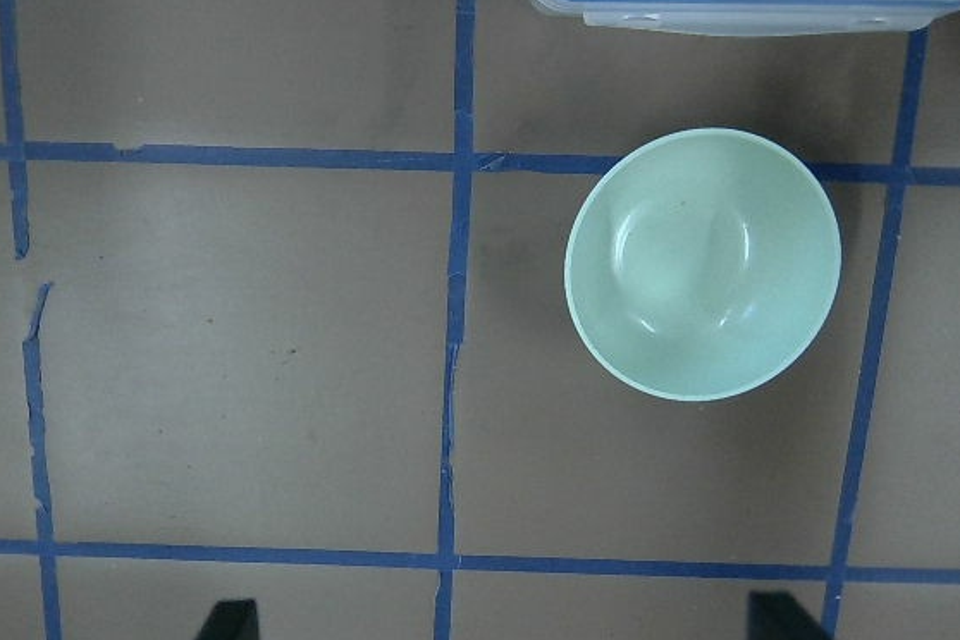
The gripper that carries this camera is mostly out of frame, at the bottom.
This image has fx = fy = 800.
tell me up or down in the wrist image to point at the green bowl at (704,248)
Up.
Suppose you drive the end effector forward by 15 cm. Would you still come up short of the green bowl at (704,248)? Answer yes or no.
Yes.
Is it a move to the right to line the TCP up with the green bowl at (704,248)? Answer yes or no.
Yes.
